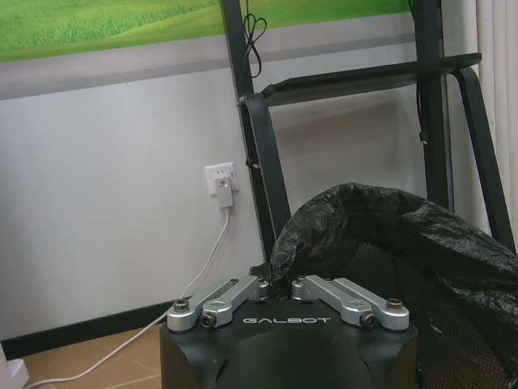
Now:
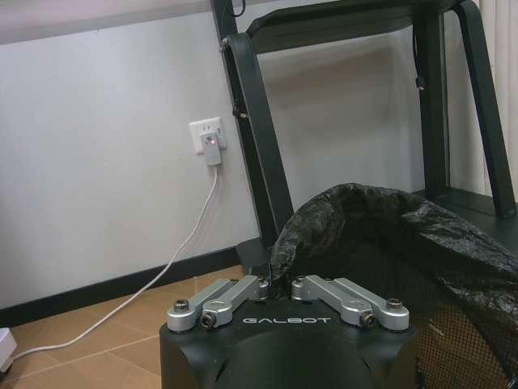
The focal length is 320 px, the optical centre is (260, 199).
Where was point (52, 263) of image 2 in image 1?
[66, 295]
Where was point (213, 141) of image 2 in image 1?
[226, 185]
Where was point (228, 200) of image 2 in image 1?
[238, 240]
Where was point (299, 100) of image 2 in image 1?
[309, 148]
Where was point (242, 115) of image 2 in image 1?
[254, 165]
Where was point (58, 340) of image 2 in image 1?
[67, 373]
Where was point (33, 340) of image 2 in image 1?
[43, 372]
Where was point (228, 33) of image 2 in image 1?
[245, 93]
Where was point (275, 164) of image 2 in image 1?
[284, 213]
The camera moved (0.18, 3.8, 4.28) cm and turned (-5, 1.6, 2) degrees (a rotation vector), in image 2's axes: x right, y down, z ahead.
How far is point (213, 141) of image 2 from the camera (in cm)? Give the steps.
Match in image 1: (226, 185)
Lens distortion: small
Without the rotation = (226, 185) rotated by (5, -1.6, -2) degrees = (216, 158)
Disparity in y = 158 - 141 = 17 px
Pixels from centre = 158 - 199 = -41 px
Depth = (focal length × move down - pixels from centre × move ahead) / disparity = (320 × 3.8 - (-41) × 4.28) / 17 = (1216 - (-175.48)) / 17 = 1391.48 / 17 = 81.9 cm
